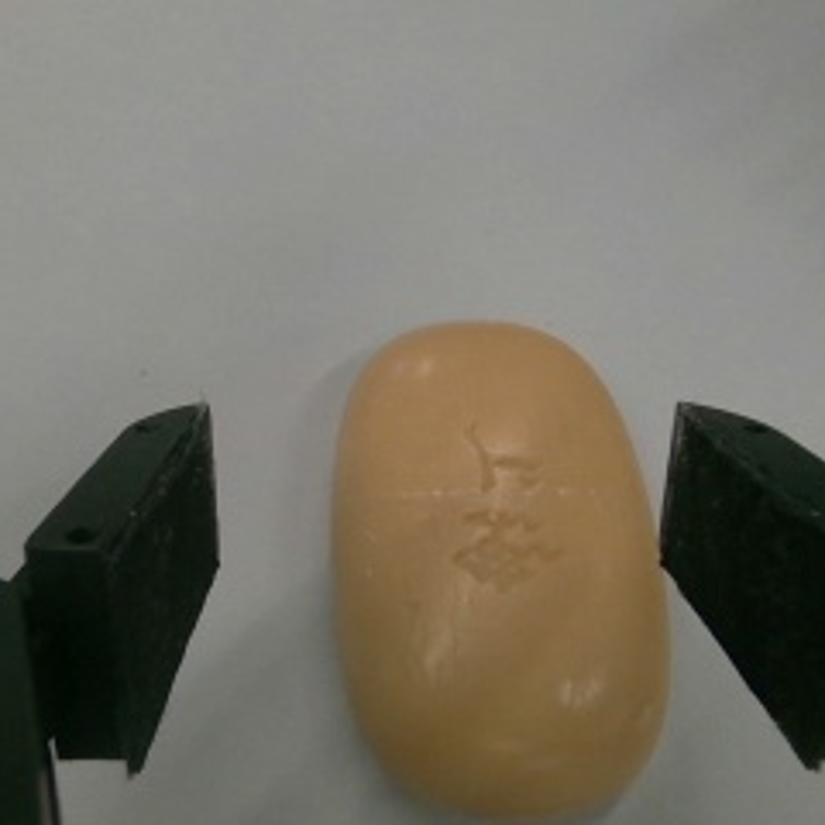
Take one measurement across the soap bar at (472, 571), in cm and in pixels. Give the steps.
Physical span ~ 5.4 cm
Edge pixels: (335, 579), (655, 561)
Span in pixels = sqrt((655 - 335)**2 + (579 - 561)**2) = 321 px
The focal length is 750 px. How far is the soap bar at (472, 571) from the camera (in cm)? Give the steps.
Depth = focal length * physical span / span in pixels = 750 * 5.4 / 321 = 12.6 cm
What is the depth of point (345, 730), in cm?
13.1
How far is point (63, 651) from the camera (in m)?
0.07
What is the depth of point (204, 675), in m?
0.14
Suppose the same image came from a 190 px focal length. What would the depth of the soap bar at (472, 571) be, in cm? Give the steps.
Depth = focal length * physical span / span in pixels = 190 * 5.4 / 321 = 3.2 cm
